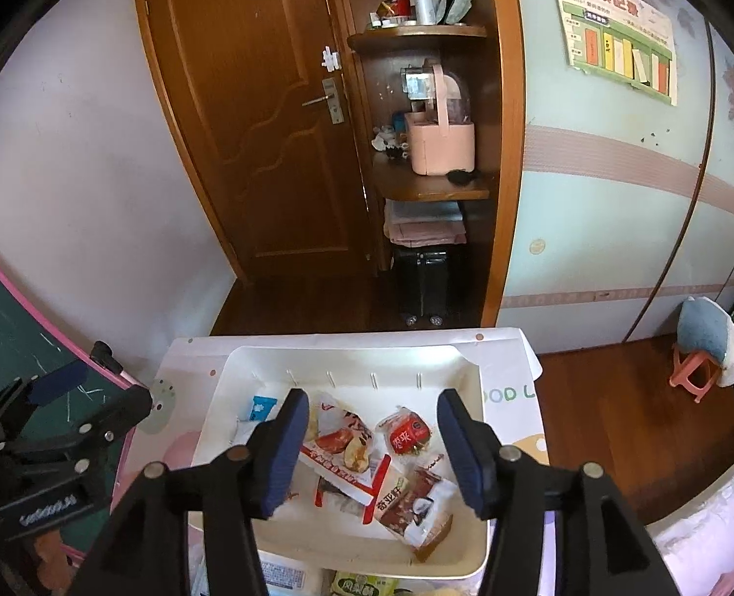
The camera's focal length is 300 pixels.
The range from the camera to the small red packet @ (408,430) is 30.8 centimeters.
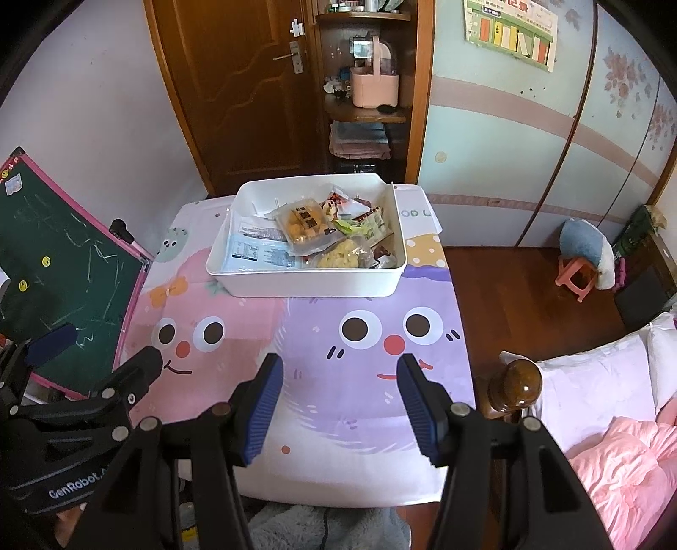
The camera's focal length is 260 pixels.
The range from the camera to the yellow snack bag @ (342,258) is 41.5 centimeters.
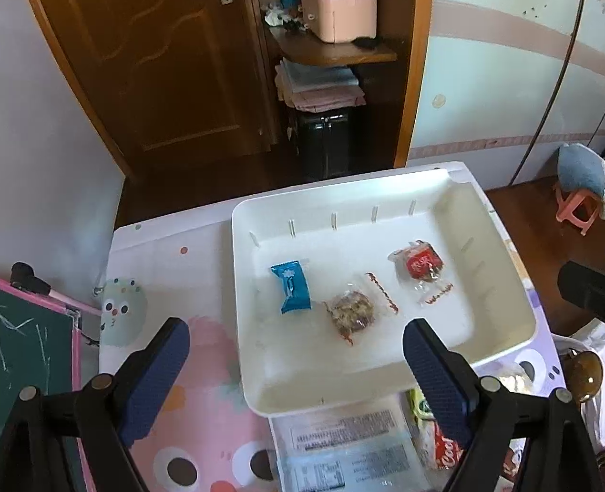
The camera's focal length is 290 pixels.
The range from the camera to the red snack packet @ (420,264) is 35.0 centimeters.
